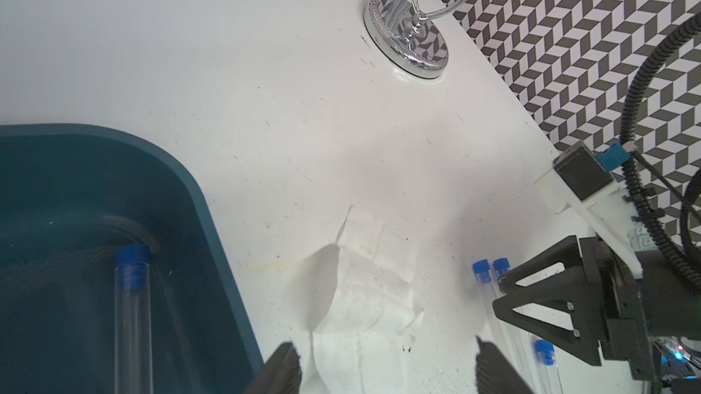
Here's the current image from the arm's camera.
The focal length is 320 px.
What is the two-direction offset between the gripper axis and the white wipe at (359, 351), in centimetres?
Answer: Move 0.8 cm left and 13.2 cm down.
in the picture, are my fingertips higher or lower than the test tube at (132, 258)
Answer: In the picture, the fingertips appear lower than the test tube at (132, 258).
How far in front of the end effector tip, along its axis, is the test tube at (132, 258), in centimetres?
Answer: It's 7.8 cm.
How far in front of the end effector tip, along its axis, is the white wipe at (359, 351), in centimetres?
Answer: It's 9.0 cm.
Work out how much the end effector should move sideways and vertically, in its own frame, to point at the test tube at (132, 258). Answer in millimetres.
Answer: It's 133 mm left and 39 mm down in the gripper's frame.
